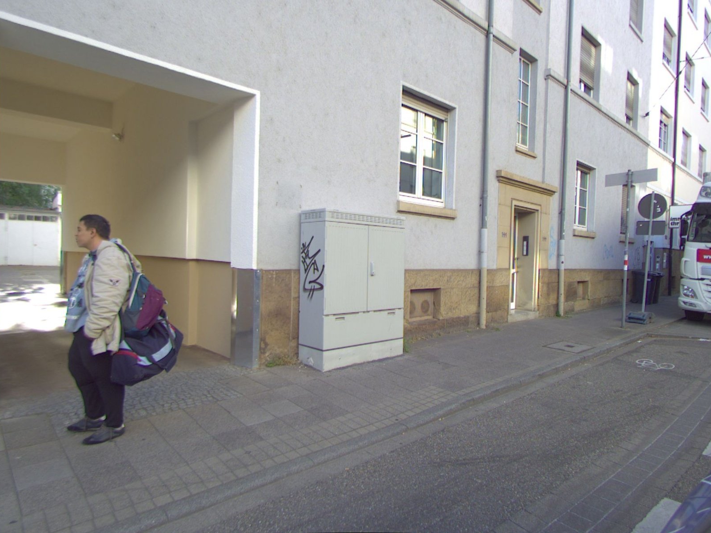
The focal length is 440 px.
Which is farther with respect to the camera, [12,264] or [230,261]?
[12,264]

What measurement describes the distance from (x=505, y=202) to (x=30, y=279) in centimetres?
1689

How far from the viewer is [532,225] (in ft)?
32.9

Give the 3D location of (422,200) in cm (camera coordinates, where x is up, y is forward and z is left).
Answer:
(107, 741, -114)

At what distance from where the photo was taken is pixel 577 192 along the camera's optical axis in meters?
11.3

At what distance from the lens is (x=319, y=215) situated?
205 inches

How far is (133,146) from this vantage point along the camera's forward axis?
8026mm

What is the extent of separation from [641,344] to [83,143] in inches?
503

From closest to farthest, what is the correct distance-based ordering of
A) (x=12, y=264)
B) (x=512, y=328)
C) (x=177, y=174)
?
(x=177, y=174) < (x=512, y=328) < (x=12, y=264)

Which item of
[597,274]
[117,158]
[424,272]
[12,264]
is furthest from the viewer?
[12,264]

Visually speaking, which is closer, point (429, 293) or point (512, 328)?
point (429, 293)

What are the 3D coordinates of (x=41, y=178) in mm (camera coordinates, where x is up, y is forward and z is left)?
(2308, 12164, 8573)

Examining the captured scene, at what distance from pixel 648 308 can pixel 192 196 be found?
12.4 meters

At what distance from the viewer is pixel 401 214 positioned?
6.78m

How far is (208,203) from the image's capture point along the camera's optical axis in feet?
19.7

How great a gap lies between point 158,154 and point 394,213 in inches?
155

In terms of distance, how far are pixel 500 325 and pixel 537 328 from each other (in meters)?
0.68

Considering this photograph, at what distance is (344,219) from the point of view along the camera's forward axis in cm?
528

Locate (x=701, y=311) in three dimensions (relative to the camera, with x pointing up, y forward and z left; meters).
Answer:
(-1.11, 11.26, -8.91)

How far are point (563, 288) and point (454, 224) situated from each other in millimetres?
4580

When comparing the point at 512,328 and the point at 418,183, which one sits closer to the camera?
the point at 418,183

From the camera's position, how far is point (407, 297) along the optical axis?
22.6 feet

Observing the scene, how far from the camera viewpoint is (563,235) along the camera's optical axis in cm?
1065
